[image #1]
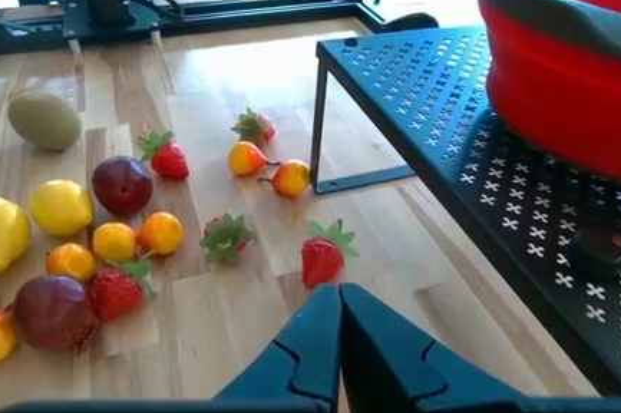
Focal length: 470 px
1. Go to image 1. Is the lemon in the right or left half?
left
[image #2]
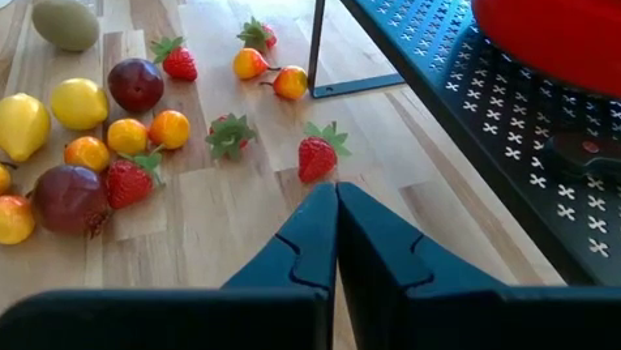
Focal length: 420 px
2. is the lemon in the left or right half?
left
